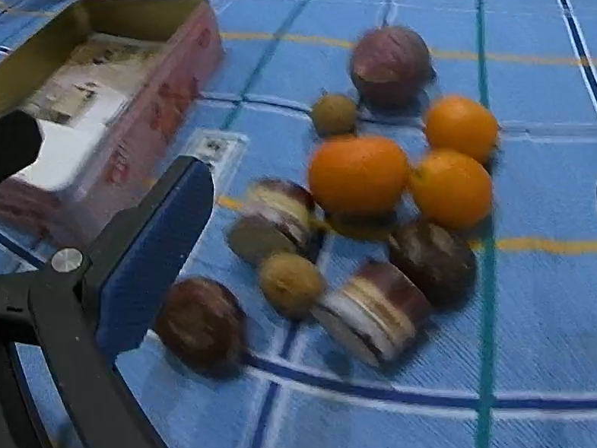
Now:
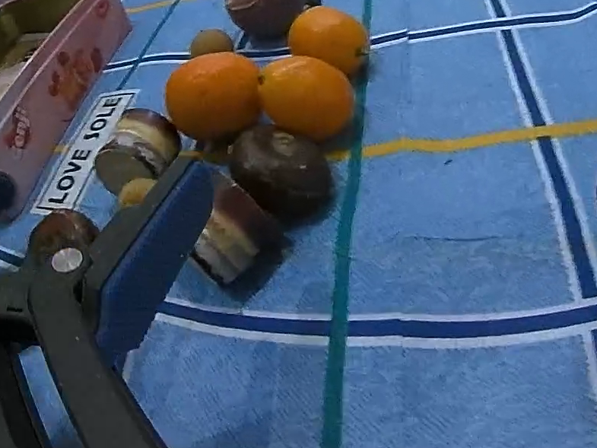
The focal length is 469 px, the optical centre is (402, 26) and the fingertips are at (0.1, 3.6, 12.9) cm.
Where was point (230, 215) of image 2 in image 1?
[397, 304]
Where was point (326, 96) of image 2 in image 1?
[474, 194]
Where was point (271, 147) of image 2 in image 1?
[431, 242]
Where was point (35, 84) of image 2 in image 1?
[139, 118]
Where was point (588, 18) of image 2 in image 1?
out of view
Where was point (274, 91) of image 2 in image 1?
[431, 187]
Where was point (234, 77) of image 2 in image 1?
[387, 165]
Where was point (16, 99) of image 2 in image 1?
[119, 132]
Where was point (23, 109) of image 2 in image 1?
[124, 144]
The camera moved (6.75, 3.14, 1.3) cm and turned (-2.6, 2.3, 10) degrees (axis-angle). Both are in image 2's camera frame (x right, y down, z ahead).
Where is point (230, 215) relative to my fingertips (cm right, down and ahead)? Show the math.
Same point in image 1: (397, 304)
Lens distortion: too large to triangulate
Estimated depth ≈ 13.5 cm
Right of the camera ≈ -5.5 cm
Down from the camera ≈ 6.1 cm
Offset = (right, down, depth) - fingertips = (-5.5, 6.1, 13.5) - (0.1, 3.6, 12.9) = (-5.6, 2.5, 0.6) cm
Between the fingers? no
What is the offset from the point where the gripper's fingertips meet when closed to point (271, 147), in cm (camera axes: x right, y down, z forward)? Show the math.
Same point in image 1: (431, 242)
Lens distortion: too large to triangulate
Estimated depth ≈ 16.2 cm
Right of the camera ≈ -4.8 cm
Down from the camera ≈ 4.4 cm
Offset = (right, down, depth) - fingertips = (-4.8, 4.4, 16.2) - (0.1, 3.6, 12.9) = (-4.9, 0.8, 3.3) cm
Between the fingers? no
